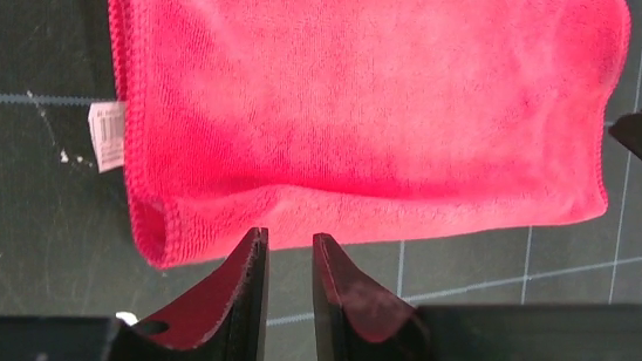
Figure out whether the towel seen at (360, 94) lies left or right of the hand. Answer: Right
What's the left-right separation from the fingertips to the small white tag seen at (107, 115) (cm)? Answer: Left by 6.8 cm
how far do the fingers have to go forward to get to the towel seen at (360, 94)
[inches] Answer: ~3.7 in
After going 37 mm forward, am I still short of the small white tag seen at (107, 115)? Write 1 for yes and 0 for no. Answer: 1
